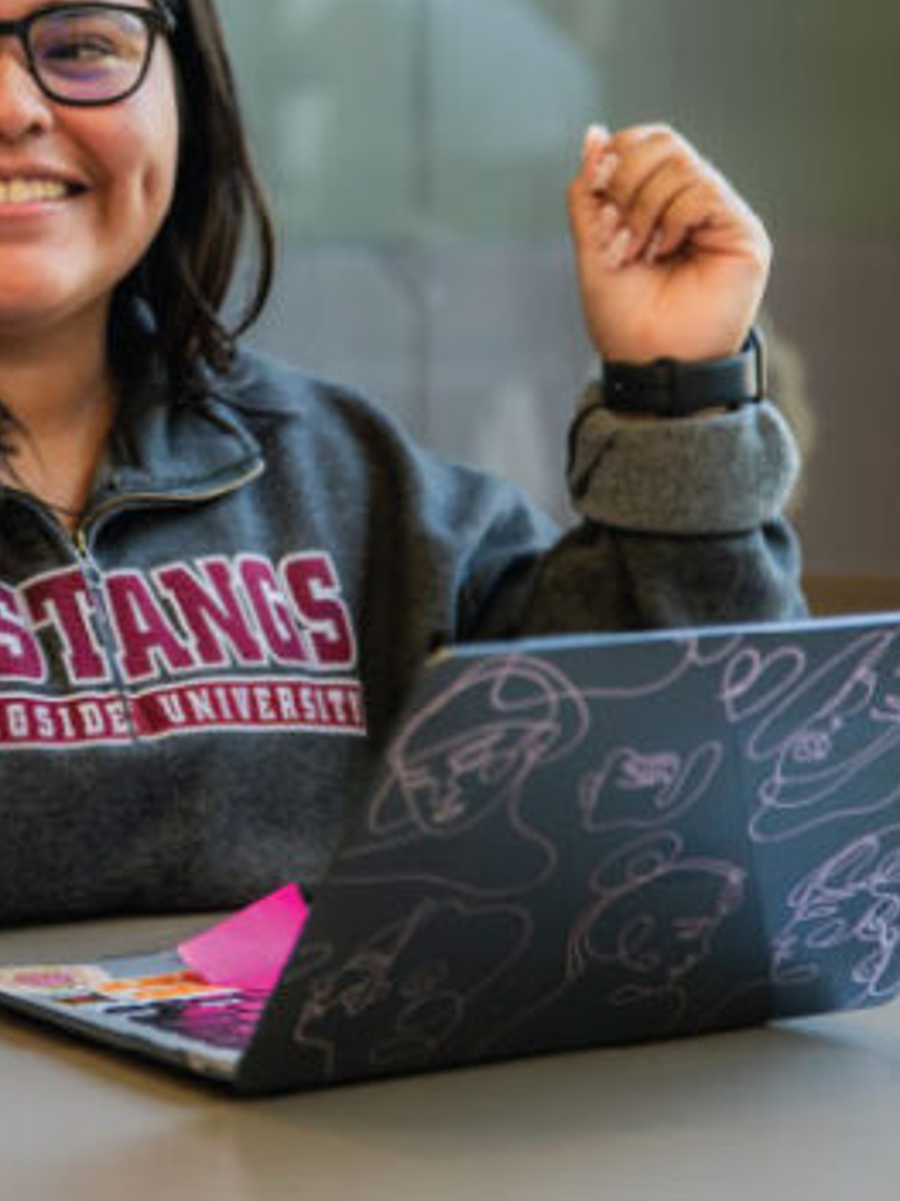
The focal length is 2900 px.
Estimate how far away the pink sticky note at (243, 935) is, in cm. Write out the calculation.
Edge pixels: (185, 971), (307, 904)
Actual span ≈ 6.2 cm
Apparent span = √((307 - 185)² + (971 - 904)²) = 139 px
Distance = focal length × actual span / apparent span = 2900 × 6.2 / 139 = 129.4 cm
